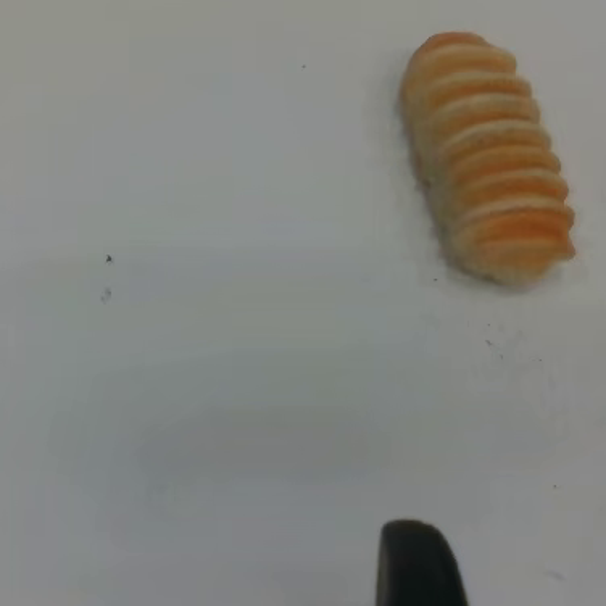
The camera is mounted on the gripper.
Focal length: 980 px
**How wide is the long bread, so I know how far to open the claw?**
6.6 centimeters

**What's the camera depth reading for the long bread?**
47.4 centimeters

